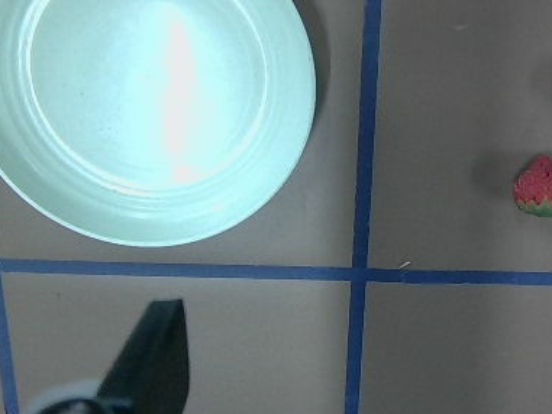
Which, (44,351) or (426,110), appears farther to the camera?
(44,351)

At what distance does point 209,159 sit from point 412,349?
0.189 metres

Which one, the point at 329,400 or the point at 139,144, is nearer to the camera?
the point at 139,144

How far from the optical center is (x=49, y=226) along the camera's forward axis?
0.446 meters

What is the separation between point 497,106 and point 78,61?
9.64 inches

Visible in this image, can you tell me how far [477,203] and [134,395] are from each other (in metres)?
0.337

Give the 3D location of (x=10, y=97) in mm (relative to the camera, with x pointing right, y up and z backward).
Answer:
(-151, 63, -399)

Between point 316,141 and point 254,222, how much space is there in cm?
6.7

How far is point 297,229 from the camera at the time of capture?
17.03 inches

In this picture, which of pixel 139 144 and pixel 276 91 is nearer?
pixel 276 91

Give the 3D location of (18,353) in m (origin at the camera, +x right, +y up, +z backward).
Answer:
(-0.174, -0.099, -0.488)

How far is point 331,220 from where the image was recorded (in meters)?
0.428

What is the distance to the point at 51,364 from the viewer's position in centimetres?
48.9

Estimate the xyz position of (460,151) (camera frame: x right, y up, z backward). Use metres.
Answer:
(0.112, 0.034, -0.403)

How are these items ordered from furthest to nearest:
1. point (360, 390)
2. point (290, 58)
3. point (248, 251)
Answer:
1. point (360, 390)
2. point (248, 251)
3. point (290, 58)

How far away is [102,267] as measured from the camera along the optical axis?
45.5cm

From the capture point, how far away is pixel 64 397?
49.5cm

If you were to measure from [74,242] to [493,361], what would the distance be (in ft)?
0.944

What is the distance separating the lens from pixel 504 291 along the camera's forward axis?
1.439 ft

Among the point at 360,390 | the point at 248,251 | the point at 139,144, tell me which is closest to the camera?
the point at 139,144

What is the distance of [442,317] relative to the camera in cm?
45.0

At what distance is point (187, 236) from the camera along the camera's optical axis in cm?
41.6

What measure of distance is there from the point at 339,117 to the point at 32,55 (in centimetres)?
17.9
